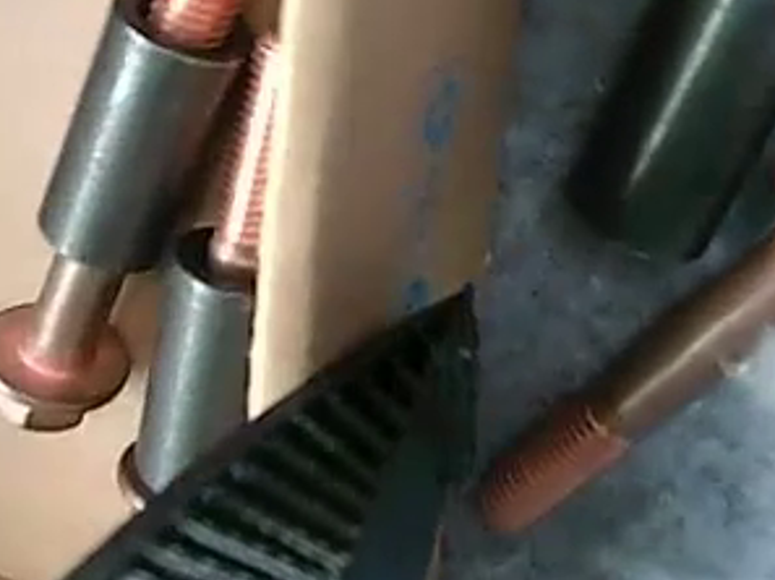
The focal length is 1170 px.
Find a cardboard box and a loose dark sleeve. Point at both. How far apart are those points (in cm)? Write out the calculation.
Cardboard box: at (392, 45), depth ≈ 10.2 cm
Loose dark sleeve: at (700, 84), depth ≈ 12.2 cm
Offset in the image plane ≈ 3.0 cm
Depth offset = 12.2 − 10.2 = 2.0 cm
Straight-line distance = √(offset in the image plane² + depth offset²) = √(3.0² + 2.0²) = 3.6 cm
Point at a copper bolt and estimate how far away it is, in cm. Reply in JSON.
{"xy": [692, 346], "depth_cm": 13.8}
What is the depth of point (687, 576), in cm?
16.1
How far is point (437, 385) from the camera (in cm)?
11.6
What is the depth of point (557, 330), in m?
0.155
